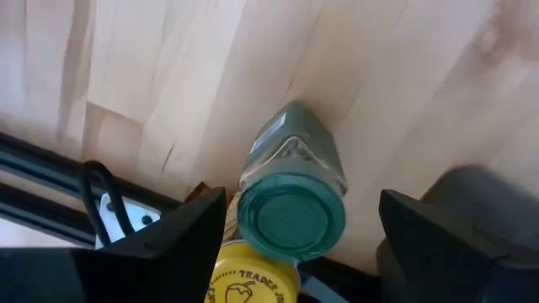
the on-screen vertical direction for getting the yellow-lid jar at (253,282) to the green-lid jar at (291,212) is up
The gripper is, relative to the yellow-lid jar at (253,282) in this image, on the right.
